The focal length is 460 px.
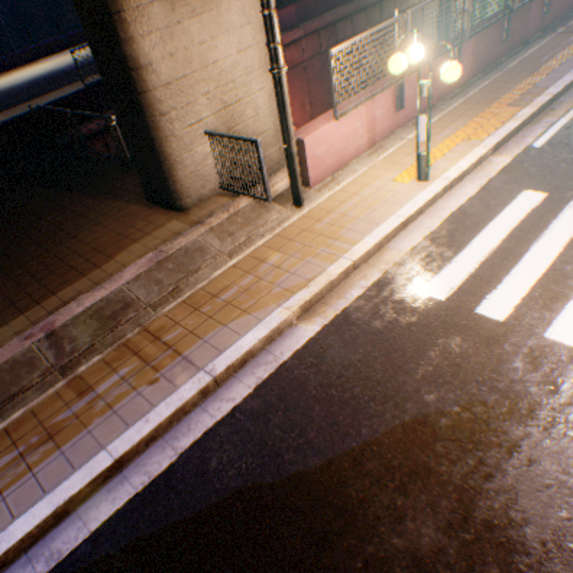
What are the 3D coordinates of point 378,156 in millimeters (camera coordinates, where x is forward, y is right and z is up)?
(9872, 1807, 2609)

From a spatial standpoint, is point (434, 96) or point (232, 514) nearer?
point (232, 514)

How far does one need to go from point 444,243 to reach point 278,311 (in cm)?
290

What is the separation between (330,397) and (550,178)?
5848 mm

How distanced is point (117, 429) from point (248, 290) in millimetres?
2783

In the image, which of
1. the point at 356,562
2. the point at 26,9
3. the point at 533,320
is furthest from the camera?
the point at 26,9

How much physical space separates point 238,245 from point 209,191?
190 cm

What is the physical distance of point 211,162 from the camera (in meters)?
9.08

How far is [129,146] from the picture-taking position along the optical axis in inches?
352

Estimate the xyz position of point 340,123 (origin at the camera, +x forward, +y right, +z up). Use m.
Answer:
(9.23, 0.98, 3.09)

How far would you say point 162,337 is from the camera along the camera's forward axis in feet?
21.0

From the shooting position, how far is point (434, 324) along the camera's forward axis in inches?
241

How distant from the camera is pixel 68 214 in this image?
9961mm

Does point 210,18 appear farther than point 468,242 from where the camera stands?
Yes

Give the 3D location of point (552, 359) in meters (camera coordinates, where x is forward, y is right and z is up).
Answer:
(5.45, 2.89, -0.83)

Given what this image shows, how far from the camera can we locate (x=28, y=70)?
3031 centimetres

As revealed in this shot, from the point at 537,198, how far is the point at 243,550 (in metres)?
7.02

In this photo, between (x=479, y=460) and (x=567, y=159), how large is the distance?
655 centimetres

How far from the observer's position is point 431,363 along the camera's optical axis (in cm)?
563

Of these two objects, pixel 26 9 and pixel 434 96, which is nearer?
pixel 434 96

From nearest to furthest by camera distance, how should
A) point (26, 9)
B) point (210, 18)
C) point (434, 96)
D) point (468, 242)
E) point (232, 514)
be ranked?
point (232, 514)
point (468, 242)
point (210, 18)
point (434, 96)
point (26, 9)

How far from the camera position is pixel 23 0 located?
41469 millimetres

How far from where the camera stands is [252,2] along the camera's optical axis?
8666 millimetres
